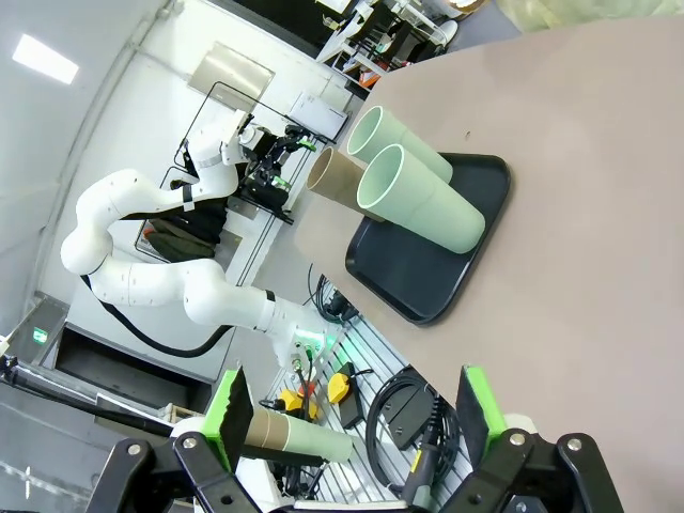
depth to the point at (76, 74) = 2.4 m
the point at (211, 233) distance from lens = 3.9 m
the cups seen at (422, 208) z distance from camera = 0.4 m
